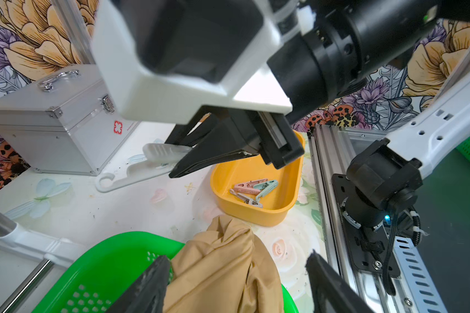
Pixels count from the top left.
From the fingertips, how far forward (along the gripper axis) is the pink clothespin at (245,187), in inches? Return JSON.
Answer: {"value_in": 10.8}
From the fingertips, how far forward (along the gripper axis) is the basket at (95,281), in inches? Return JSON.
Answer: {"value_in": 3.1}
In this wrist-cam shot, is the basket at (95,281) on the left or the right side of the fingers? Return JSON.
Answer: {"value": "left"}
